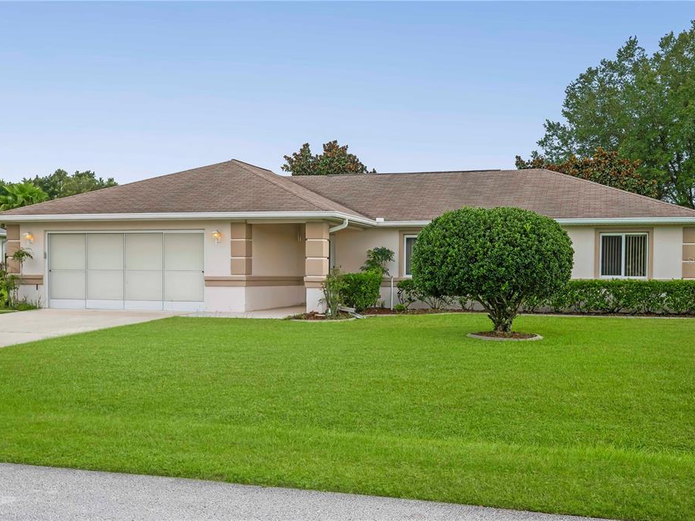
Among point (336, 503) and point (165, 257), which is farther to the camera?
point (165, 257)

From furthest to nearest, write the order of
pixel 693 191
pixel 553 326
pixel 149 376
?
pixel 693 191, pixel 553 326, pixel 149 376

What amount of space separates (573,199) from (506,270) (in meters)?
8.94

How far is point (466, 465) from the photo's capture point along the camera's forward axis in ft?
16.3

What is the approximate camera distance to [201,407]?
6.84 meters

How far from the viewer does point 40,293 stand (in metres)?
18.2

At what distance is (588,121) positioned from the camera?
139 ft

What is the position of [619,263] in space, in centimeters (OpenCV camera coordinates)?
(730, 9, 1780)

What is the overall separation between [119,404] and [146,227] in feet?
36.5

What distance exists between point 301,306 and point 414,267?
7.56m

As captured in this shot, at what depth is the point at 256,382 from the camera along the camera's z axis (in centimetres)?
791

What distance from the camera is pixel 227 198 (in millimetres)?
17507

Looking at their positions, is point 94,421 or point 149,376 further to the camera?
point 149,376

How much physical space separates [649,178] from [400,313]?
23.5 metres

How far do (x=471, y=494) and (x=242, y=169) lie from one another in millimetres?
16626

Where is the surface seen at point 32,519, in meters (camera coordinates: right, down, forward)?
(-1.92, 1.58, 4.00)

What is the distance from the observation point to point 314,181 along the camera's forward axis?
2358 centimetres

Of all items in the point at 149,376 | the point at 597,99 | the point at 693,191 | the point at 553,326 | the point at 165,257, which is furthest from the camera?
the point at 597,99

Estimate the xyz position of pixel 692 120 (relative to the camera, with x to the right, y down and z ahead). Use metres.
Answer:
(17.35, -7.04, 33.45)

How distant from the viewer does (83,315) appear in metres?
16.2

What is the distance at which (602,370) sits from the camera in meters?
8.46

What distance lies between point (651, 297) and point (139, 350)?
1236 cm

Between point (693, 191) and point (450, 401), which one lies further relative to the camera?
point (693, 191)
